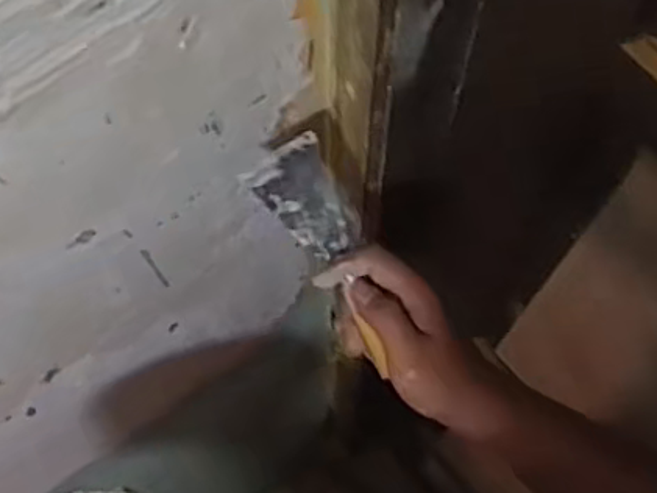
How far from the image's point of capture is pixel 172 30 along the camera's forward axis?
1.507ft

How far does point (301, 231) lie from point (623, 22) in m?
0.228

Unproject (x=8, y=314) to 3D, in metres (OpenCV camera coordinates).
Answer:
(-0.209, 0.044, 0.574)

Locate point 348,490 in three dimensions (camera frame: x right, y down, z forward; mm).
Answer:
(44, 527, 1890)

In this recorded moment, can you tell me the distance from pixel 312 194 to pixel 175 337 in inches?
11.54

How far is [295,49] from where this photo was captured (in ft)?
1.810

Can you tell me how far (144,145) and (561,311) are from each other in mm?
417

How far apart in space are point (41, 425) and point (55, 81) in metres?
0.532

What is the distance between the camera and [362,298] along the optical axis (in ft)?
1.771

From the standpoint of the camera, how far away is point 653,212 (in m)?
0.554

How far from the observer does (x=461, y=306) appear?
3.160 feet

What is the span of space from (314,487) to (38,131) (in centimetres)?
158.8

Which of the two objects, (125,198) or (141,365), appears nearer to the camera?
(125,198)

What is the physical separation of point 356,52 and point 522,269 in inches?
13.43

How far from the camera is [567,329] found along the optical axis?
2.580 feet

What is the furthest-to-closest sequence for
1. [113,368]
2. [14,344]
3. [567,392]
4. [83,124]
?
[567,392]
[113,368]
[14,344]
[83,124]

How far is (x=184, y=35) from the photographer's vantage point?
0.467 metres

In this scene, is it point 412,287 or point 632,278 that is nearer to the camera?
point 412,287

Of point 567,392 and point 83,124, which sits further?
point 567,392

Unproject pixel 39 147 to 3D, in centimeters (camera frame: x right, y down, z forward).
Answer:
(-15.0, -5.1, 45.5)

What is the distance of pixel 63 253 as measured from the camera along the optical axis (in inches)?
22.02

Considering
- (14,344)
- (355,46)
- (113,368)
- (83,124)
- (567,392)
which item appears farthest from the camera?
(567,392)

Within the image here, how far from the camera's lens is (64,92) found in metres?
0.437
